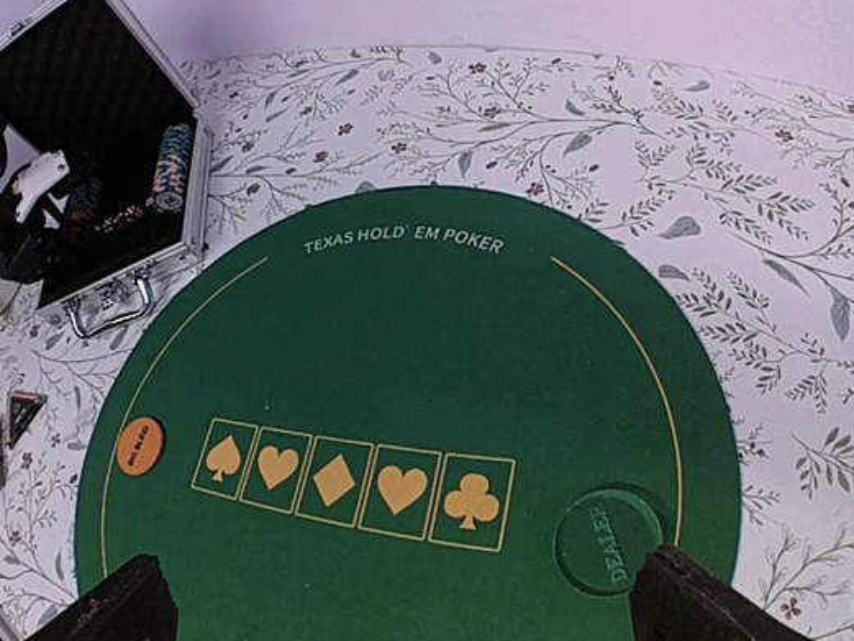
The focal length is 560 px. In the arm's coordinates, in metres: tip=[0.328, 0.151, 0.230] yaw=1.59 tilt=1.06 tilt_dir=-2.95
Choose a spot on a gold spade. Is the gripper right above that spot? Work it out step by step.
Gold spade: pixel (223, 458)
Spot straight below the gripper: (526, 615)
Offset right in the image ≈ -0.200 m
Offset up in the image ≈ 0.115 m
Image right, in the arm's axes = (cos(yaw), sin(yaw)) = (cos(1.59), sin(1.59)) = (-0.019, 1.000)
Image up, in the arm's axes = (-sin(yaw), cos(yaw)) = (-1.000, -0.019)
Move = offset right × image right + offset up × image up = -0.200 × (-0.019, 1.000) + 0.115 × (-1.000, -0.019) = (-0.111, -0.202) m
Goal = tip + move = (0.328, 0.151) + (-0.111, -0.202) = (0.217, -0.051) m
Length of the move = √((-0.111)² + (-0.202)²) = 0.230 m
Lined up (within 0.02 m)? 0.230 ≥ 0.02, so no
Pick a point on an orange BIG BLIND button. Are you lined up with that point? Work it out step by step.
Orange BIG BLIND button: pixel (140, 446)
Spot straight below the gripper: (526, 615)
Offset right in the image ≈ -0.283 m
Offset up in the image ≈ 0.129 m
Image right, in the arm's axes = (cos(yaw), sin(yaw)) = (cos(1.59), sin(1.59)) = (-0.019, 1.000)
Image up, in the arm's axes = (-sin(yaw), cos(yaw)) = (-1.000, -0.019)
Move = offset right × image right + offset up × image up = -0.283 × (-0.019, 1.000) + 0.129 × (-1.000, -0.019) = (-0.124, -0.285) m
Goal = tip + move = (0.328, 0.151) + (-0.124, -0.285) = (0.204, -0.134) m
Length of the move = √((-0.124)² + (-0.285)²) = 0.311 m
Lined up (within 0.02 m)? 0.311 ≥ 0.02, so no
